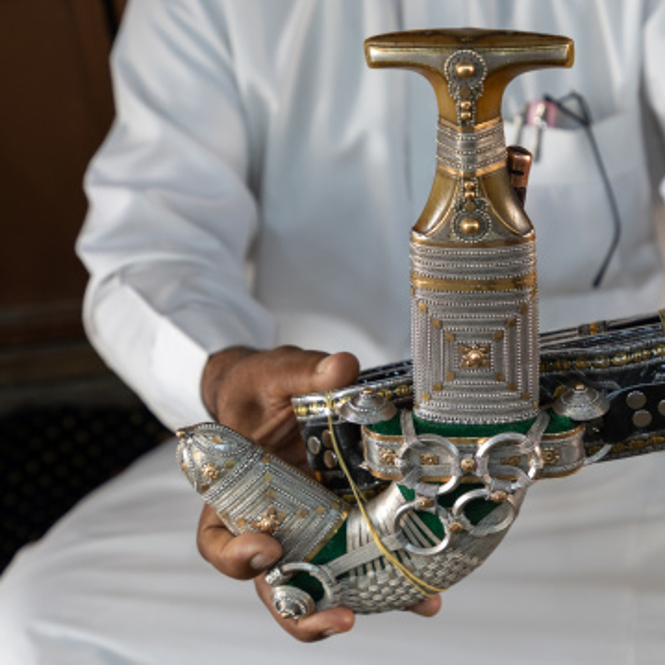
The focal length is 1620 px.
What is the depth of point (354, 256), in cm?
97.7
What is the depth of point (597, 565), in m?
0.84
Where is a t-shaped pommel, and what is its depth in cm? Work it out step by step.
Position in the image: (469, 65)
Edges: (367, 62), (571, 65)
Size in pixels = √((571 - 367)² + (65 - 62)²) = 204 px
Real size ≈ 7.7 cm
Distance = focal length × real size / size in pixels = 1620 × 7.7 / 204 = 61.1 cm
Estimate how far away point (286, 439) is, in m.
0.77
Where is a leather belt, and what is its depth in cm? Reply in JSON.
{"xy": [627, 384], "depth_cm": 68.5}
